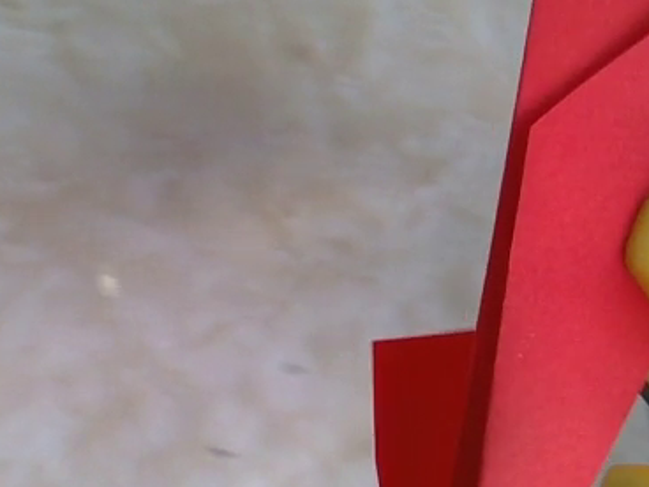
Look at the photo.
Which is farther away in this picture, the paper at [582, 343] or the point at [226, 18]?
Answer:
the point at [226, 18]
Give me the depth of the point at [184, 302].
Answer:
approximately 26.7 centimeters
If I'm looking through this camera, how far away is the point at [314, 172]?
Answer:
approximately 33.6 centimeters
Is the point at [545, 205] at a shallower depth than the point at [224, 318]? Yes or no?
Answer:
yes
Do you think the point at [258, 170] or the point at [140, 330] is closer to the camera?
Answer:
the point at [140, 330]
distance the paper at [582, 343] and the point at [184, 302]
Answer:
approximately 17.3 centimeters
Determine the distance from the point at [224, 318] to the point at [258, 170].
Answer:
approximately 6.9 centimeters
